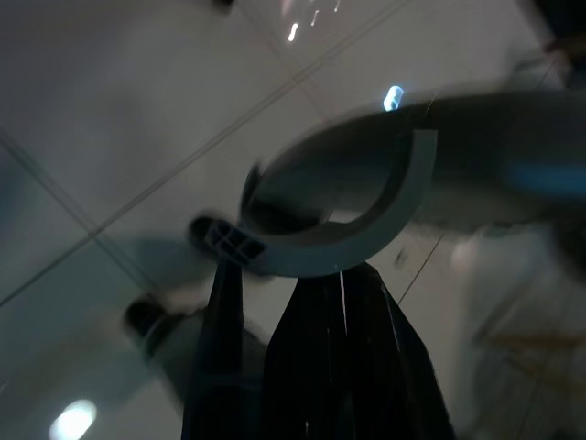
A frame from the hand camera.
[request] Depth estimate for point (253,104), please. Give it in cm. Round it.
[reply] 85 centimetres
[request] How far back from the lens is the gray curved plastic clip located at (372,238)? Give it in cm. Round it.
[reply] 8 centimetres
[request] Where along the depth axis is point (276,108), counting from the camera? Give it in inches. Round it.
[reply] 35 inches
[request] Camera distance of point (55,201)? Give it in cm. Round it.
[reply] 62 centimetres
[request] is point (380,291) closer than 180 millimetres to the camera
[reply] Yes
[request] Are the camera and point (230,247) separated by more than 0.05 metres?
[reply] Yes
